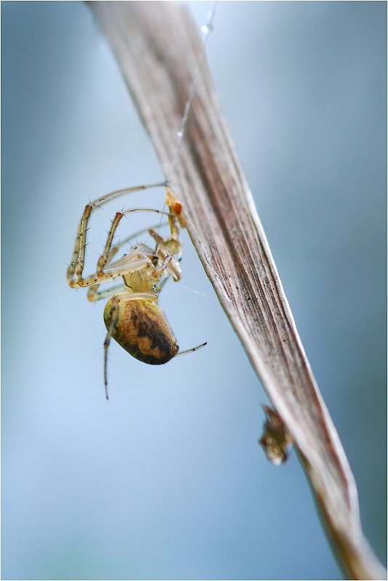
Straight-line distance, the spot at (224, 235) to the spider at (135, 283): 0.5 inches.
A string stretched from the spot at (207, 239) to the spot at (277, 362) would measure 0.2 inches.
From where the picture was taken, the spot at (207, 239) is about 0.9 inches away.
The estimated depth of the spot at (277, 362) from the camera is 0.9 inches.
In camera coordinates, the spider at (135, 283) has a depth of 1.3 inches.
The spot at (188, 51) appears at a camera distance of 0.8 inches.
